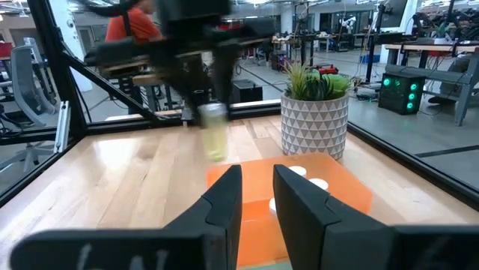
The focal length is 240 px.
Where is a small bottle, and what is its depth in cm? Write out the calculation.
Pixel: (213, 109)
Opposite edges: (203, 134), (226, 131)
Span in the image = sqrt((226 - 203)^2 + (134 - 131)^2) = 23 px
Actual span: about 2.6 cm
Depth = focal length * actual span / span in the image = 240 * 2.6 / 23 = 27.1 cm
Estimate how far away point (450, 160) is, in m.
2.051
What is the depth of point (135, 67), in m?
0.237
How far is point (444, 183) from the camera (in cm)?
37.6
